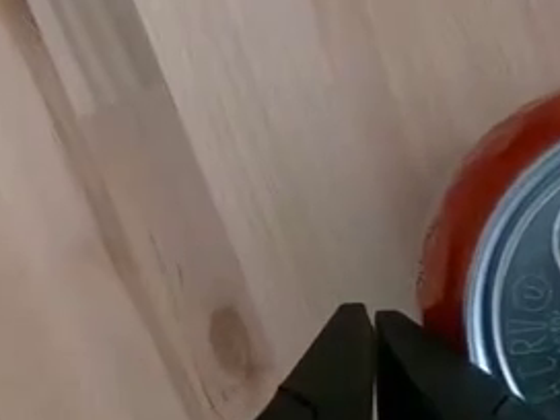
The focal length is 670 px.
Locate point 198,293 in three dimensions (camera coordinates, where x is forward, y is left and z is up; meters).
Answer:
(0.271, 0.032, -0.034)

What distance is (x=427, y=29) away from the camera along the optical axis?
0.203 meters

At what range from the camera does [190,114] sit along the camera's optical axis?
0.220 metres

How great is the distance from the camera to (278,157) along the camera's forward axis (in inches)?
8.47

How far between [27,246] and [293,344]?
5.23 inches

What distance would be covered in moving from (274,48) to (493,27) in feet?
0.221

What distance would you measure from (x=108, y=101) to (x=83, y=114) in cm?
1.2

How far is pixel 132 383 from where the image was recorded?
0.918 ft

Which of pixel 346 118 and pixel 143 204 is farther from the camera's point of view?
pixel 143 204

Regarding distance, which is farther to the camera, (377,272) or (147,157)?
(147,157)

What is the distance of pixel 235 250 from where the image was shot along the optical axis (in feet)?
0.722

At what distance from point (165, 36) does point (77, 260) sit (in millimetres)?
109

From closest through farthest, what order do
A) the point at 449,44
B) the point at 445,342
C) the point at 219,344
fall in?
the point at 445,342, the point at 449,44, the point at 219,344

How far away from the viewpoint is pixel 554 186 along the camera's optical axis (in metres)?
0.094

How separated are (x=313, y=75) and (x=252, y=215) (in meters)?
0.049

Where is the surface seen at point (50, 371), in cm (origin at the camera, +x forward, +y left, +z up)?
(28.8, 9.6, -6.8)

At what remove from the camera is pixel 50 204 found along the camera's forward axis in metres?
0.283

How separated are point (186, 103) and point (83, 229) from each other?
0.089m

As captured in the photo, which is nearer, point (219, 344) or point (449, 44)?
point (449, 44)

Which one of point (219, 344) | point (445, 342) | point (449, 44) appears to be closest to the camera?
point (445, 342)

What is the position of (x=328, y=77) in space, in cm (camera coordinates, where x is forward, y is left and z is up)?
(21.0, -1.6, 4.2)

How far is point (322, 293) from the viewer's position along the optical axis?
215mm

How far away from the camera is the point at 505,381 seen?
0.094m
